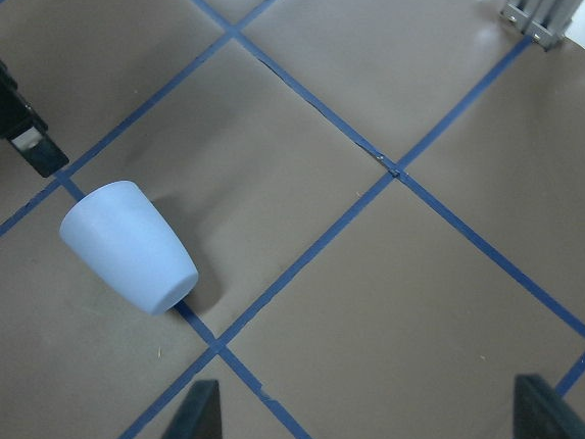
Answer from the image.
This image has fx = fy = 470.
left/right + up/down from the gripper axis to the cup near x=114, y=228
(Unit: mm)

left: 191 / up: 24

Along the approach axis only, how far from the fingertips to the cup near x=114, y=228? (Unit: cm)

23.3

